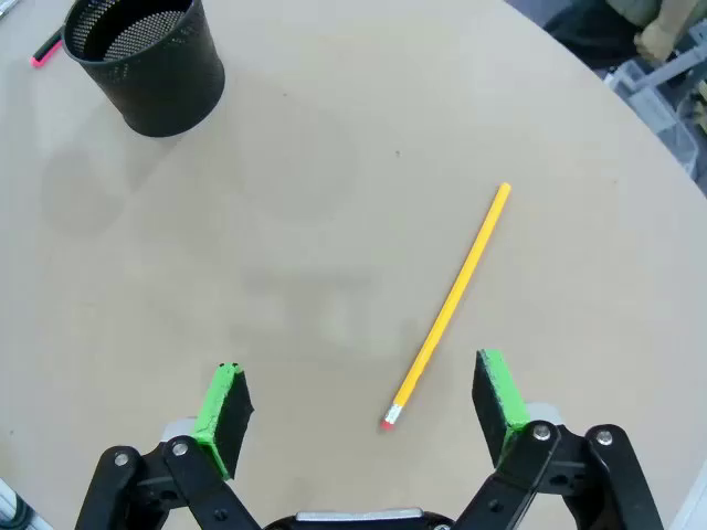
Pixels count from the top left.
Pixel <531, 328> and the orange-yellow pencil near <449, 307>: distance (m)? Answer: 0.070 m
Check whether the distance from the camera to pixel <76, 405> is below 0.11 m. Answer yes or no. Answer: No
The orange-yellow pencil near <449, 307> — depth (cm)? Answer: 25.6 cm
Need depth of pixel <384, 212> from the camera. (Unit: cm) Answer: 25.9 cm
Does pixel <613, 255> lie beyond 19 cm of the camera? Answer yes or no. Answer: Yes
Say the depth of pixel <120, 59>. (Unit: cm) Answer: 14.7 cm
